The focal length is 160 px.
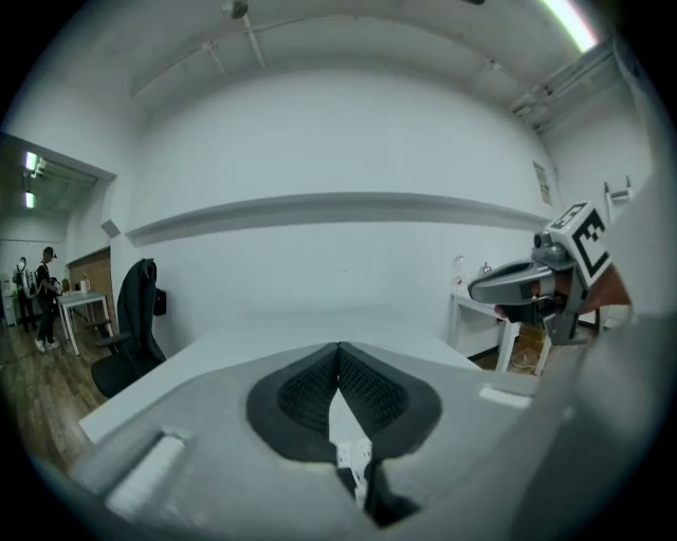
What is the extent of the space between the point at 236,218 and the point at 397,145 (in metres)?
1.335

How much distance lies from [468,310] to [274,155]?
6.572 feet

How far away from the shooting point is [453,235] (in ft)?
3.801

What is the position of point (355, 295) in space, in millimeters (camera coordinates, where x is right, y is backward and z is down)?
(130, -1153, 197)

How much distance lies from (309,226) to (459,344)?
5.659ft

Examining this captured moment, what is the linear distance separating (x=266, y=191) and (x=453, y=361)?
1.278 metres

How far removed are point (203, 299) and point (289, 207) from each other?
1.066 m

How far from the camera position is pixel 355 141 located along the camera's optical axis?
3.091 feet

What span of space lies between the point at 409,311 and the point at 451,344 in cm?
58.0

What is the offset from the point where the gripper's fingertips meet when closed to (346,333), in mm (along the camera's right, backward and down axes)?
(29, -571, 237)

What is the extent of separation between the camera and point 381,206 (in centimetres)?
112.9

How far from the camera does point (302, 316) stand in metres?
0.928

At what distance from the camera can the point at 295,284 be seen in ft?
3.727

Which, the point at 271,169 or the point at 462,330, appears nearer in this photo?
the point at 271,169

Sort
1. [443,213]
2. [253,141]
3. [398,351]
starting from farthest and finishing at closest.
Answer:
1. [443,213]
2. [253,141]
3. [398,351]

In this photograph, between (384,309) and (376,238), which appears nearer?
(384,309)

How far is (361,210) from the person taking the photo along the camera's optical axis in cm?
112.7

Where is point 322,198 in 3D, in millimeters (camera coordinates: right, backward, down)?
(-110, -1042, -486)

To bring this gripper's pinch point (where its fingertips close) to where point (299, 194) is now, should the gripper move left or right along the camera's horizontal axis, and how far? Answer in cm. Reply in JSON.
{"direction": "left", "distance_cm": 25.4}

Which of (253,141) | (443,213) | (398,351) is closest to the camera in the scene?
(398,351)

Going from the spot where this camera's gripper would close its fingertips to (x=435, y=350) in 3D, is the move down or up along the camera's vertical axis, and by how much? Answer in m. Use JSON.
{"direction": "down", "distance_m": 0.235}

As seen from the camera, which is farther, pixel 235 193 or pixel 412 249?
pixel 412 249

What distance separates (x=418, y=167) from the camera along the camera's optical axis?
0.967 metres

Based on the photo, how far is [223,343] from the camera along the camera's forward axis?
561mm

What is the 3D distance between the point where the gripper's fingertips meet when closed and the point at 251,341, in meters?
0.674

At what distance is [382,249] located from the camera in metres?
1.145

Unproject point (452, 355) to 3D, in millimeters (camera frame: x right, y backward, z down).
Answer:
(376, -423, 288)
